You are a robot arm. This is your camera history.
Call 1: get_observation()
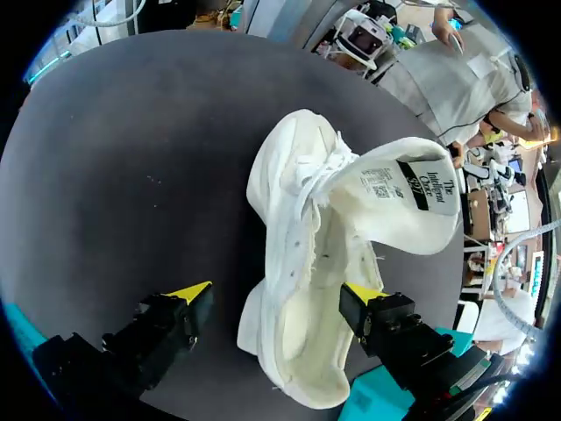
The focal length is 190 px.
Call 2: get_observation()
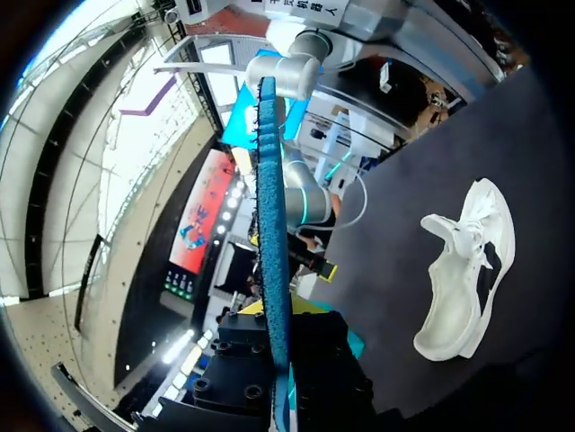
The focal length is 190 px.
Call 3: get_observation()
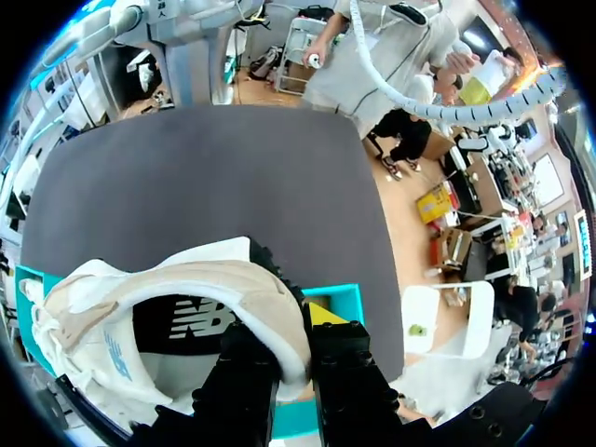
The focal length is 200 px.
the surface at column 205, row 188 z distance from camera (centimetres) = 47.6
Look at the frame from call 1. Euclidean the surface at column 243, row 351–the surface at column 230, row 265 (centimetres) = 10.8
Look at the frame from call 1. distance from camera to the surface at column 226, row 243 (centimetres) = 18.5
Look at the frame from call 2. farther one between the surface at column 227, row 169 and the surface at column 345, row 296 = surface at column 227, row 169
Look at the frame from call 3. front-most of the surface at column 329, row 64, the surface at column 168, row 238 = surface at column 168, row 238
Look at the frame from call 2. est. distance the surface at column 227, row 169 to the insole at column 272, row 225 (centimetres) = 646.5
